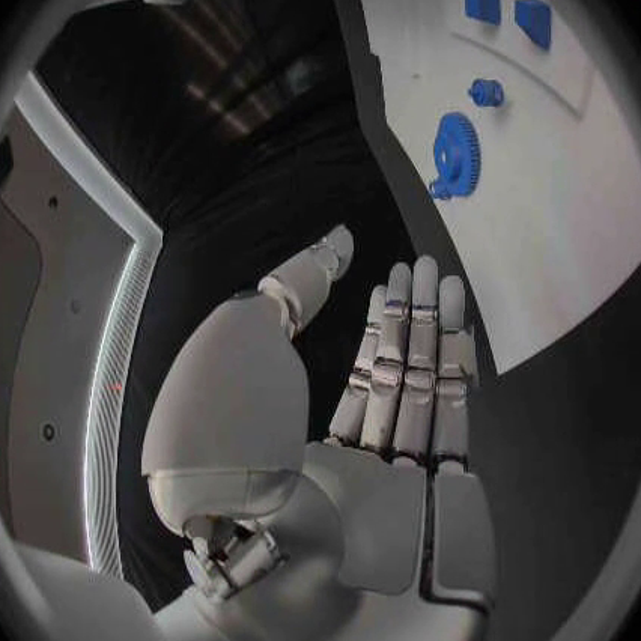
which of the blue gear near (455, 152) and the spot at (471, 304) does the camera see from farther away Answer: The spot at (471, 304).
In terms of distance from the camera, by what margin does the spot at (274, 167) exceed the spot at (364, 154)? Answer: 0.17 metres.
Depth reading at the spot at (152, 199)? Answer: 1.18 metres.
